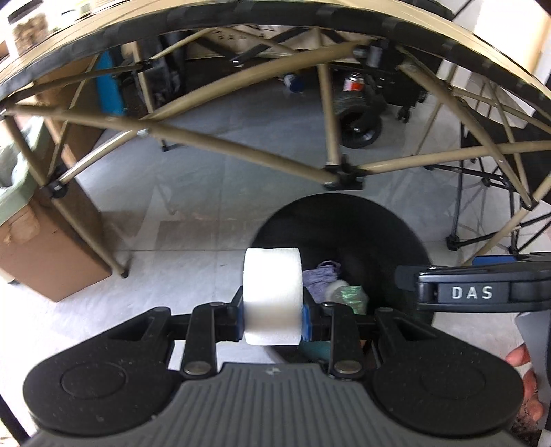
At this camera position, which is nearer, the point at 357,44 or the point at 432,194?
the point at 357,44

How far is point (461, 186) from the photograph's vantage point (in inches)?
22.43

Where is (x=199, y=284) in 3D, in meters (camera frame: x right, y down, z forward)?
(-0.161, 0.119, 0.527)

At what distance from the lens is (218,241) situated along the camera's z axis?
22.97 inches

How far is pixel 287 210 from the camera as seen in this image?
302mm

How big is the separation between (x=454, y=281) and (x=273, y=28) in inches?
27.28

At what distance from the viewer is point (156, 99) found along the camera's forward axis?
2.032 ft

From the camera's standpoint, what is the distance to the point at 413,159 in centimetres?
25.9

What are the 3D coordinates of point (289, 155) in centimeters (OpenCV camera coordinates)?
(4.2, -21.9, 74.4)

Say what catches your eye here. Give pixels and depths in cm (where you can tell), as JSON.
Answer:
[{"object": "cardboard box", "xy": [45, 254]}, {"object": "black wheel", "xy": [358, 127], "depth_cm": 69.6}, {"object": "round black trash bin", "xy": [348, 224], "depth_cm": 35.1}]

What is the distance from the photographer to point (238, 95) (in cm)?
93.1

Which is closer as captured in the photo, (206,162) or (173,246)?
(173,246)

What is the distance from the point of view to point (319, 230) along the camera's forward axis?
37.1 cm

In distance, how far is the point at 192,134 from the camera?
0.713 feet

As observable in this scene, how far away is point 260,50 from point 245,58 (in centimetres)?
4.7

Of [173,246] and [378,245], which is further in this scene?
[173,246]

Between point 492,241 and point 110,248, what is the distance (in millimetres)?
905

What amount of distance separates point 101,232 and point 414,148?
3.421 feet
